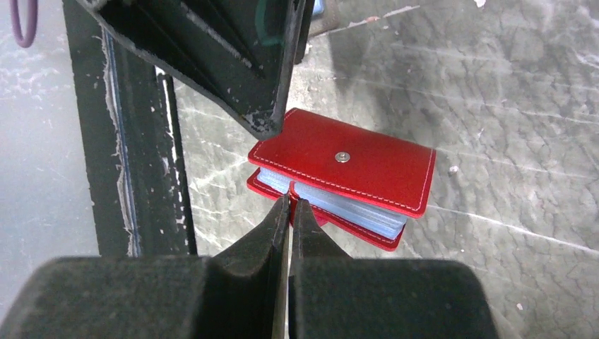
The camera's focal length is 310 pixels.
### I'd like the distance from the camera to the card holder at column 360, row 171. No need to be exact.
7 inches

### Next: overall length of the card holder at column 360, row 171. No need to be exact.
4 inches

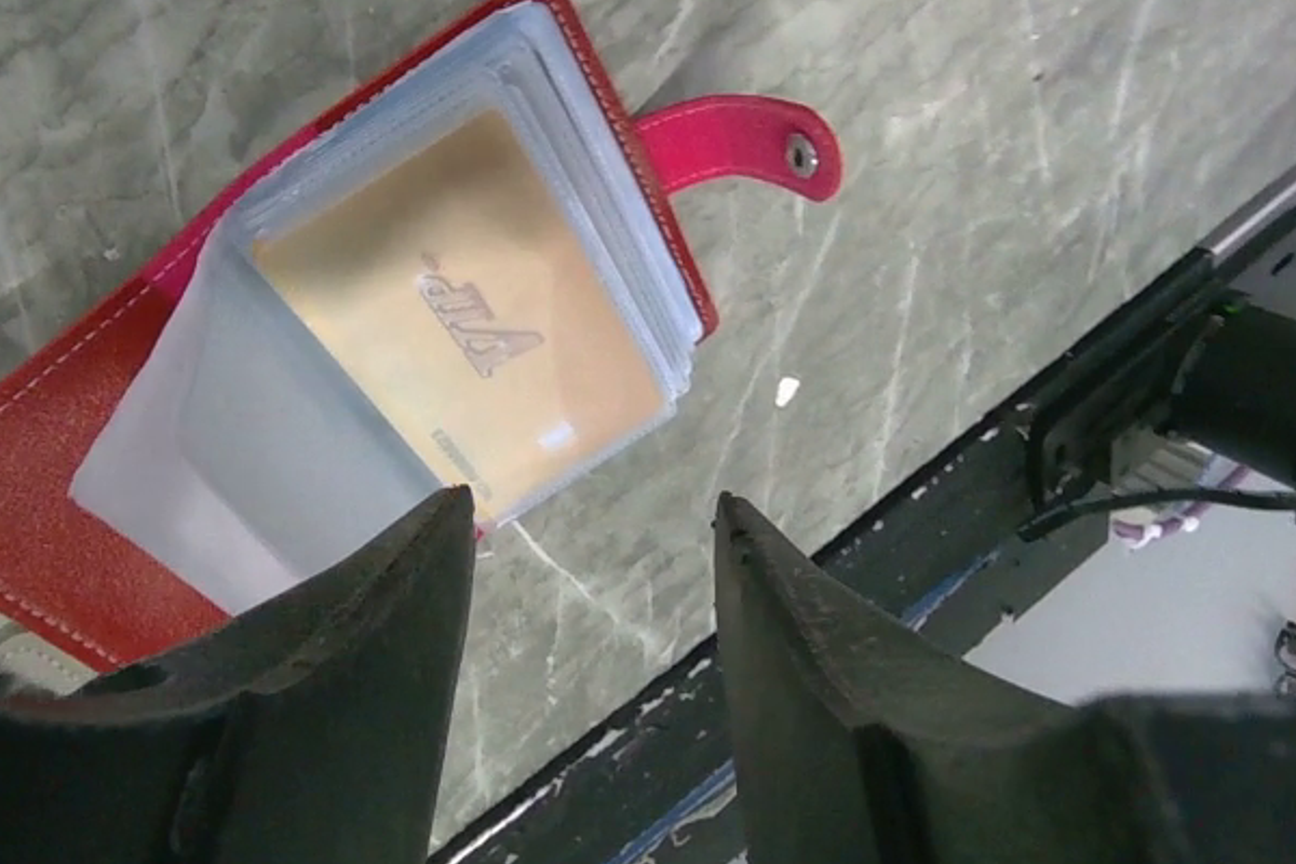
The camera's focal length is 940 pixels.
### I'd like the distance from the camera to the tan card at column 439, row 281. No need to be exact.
7 inches

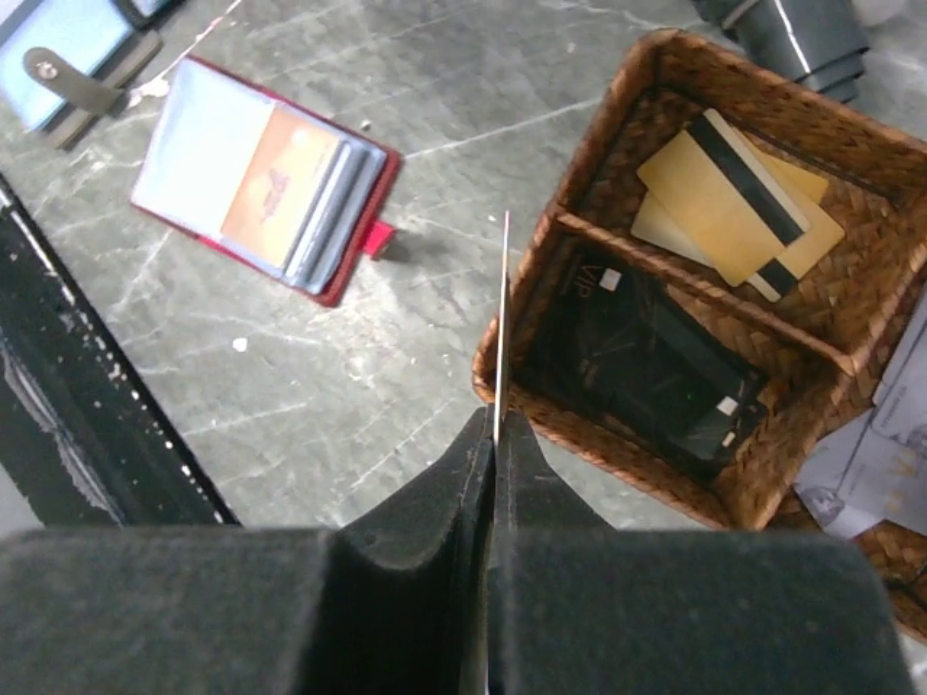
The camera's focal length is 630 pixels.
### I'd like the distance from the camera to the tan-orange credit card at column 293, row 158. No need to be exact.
15 inches

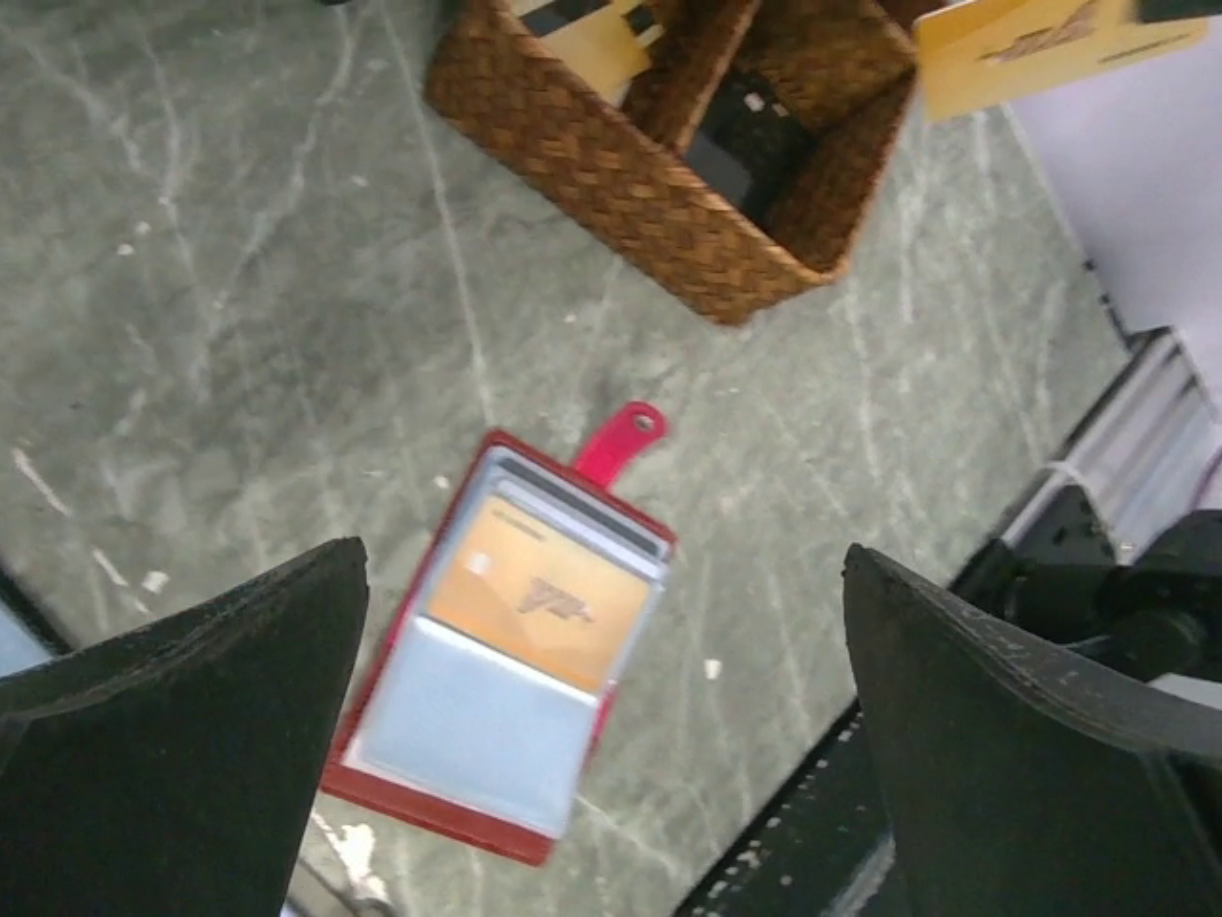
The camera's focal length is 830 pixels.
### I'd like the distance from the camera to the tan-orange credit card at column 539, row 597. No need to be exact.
14 inches

